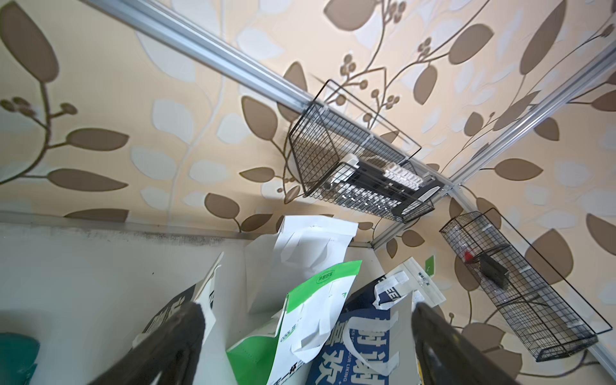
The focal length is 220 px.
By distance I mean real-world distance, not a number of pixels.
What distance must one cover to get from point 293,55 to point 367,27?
13.5cm

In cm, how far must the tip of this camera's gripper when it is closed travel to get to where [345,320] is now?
53.6

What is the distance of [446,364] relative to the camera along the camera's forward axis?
2.86 inches

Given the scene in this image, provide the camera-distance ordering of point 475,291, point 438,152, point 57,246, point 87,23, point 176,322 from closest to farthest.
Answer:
1. point 176,322
2. point 87,23
3. point 57,246
4. point 438,152
5. point 475,291

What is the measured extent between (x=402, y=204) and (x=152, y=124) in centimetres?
53.0

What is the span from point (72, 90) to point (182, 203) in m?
0.265

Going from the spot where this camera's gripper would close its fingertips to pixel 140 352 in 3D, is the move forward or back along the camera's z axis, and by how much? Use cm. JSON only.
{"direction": "back", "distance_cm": 2.8}

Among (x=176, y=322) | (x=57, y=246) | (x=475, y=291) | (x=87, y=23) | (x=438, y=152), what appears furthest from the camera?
(x=475, y=291)

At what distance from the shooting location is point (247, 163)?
489 mm

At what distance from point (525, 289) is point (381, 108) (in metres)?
0.649

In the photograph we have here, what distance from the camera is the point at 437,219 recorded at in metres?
0.878

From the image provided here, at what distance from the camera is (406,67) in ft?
1.452

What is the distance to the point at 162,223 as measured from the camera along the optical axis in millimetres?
536

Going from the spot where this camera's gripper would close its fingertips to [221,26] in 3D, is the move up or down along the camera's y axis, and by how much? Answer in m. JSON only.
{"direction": "up", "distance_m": 0.272}

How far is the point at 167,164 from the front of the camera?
1.411ft

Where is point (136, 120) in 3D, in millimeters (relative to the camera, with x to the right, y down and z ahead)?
(-285, -111, 359)

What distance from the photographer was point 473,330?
2.397ft

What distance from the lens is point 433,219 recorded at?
88.9 cm

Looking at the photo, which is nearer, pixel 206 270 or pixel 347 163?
pixel 347 163

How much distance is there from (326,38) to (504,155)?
763 mm

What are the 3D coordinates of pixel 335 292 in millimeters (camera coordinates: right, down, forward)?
(58, 189, 433)

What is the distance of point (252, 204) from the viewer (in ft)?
1.943

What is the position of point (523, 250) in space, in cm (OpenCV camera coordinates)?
(66.9, 17.0, 66.5)

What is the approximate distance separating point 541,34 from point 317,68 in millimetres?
541

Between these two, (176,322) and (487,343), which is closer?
(176,322)

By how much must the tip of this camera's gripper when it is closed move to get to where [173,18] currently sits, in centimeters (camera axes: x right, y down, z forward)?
(-17.3, -26.1, 18.3)

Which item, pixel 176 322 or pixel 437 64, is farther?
pixel 437 64
